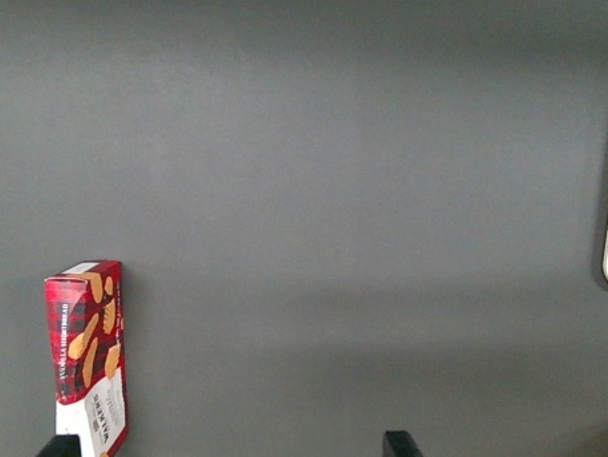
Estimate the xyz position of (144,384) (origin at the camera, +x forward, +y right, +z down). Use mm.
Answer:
(557, -181, 176)

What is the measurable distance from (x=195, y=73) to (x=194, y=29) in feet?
0.140

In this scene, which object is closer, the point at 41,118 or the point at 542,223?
the point at 41,118

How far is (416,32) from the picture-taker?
55.1cm

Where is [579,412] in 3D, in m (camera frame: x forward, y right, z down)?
(0.598, 0.316, 0.212)

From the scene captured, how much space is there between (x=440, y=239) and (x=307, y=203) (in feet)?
0.490

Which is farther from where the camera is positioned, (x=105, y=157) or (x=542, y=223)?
(x=542, y=223)

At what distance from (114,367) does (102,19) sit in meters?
0.359

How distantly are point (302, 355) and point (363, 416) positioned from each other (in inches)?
4.02

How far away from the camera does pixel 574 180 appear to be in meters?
0.579

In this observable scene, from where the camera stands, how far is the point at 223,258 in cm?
55.3

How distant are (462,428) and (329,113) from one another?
0.385 metres

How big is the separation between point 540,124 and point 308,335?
13.12 inches

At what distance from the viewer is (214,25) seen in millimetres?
533

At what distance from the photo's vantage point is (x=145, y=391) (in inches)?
21.97

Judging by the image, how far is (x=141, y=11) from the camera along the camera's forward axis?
0.526 m

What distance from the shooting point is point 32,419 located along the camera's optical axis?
54.5cm

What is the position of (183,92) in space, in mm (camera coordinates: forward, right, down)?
(536, -125, -140)

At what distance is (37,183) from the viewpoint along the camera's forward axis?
53.0 centimetres

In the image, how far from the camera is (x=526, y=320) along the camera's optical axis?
0.586 meters
